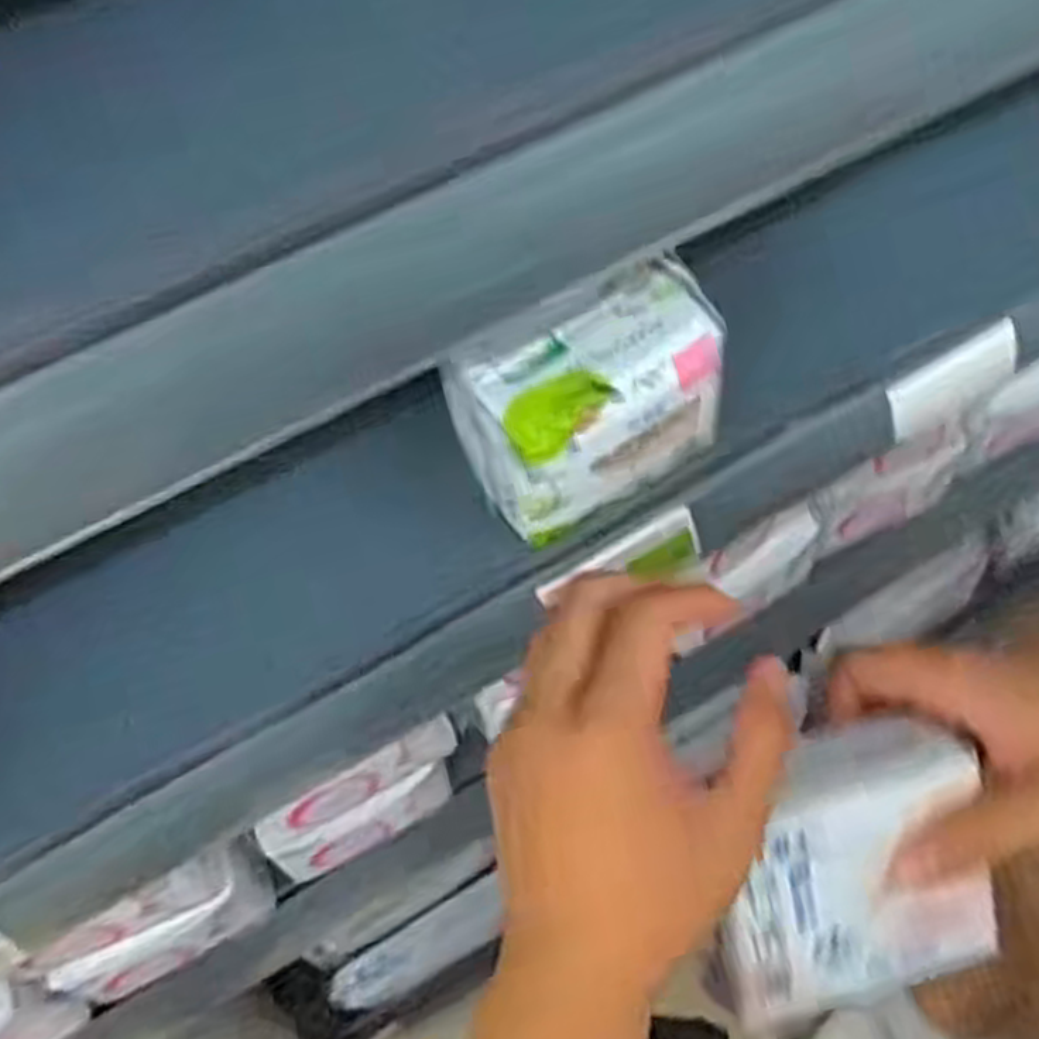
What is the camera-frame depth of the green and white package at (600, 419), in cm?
48.4
